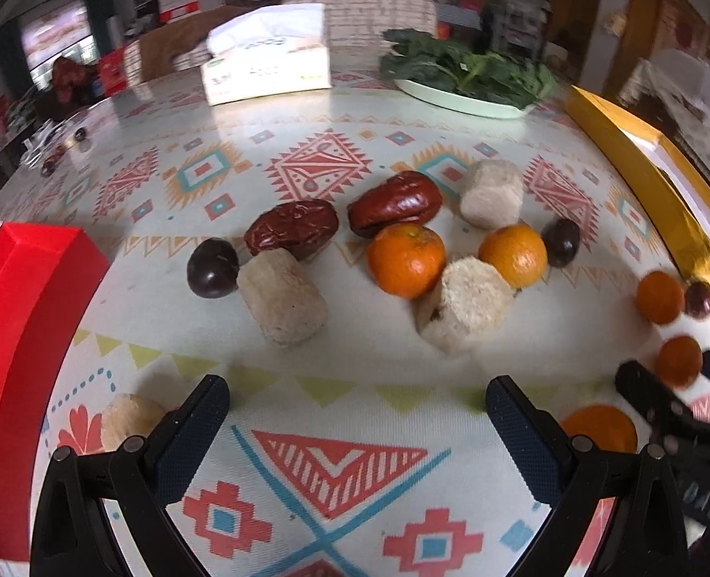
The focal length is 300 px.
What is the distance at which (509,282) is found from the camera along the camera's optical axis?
11.8cm

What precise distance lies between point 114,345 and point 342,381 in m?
0.122

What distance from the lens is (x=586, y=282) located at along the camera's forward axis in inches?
5.52

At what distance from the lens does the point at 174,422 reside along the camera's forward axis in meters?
0.074

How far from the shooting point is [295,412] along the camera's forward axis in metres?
0.108

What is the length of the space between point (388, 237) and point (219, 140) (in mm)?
201

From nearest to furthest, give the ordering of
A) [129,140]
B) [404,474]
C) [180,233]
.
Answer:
[404,474]
[180,233]
[129,140]

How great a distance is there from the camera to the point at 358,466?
9.7 cm

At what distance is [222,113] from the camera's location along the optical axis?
0.260m

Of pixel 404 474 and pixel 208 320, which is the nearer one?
pixel 404 474

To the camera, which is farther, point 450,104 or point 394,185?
point 450,104

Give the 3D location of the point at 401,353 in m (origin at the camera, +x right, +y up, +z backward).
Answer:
(0.019, -0.027, -0.121)

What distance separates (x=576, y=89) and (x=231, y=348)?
47.6 centimetres

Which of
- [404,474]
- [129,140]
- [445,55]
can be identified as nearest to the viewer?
[404,474]

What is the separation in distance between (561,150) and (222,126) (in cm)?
33.1

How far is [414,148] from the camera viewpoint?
0.679 feet

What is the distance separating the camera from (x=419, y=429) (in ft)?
0.342

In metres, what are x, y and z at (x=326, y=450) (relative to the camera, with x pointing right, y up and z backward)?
(-0.011, -0.059, -0.100)

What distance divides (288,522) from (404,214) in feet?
0.457

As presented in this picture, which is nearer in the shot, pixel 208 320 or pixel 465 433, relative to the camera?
pixel 465 433

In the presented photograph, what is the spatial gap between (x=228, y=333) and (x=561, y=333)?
15.8cm

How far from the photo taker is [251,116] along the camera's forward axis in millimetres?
248

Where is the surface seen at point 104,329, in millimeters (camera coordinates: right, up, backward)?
(-139, -23, -125)
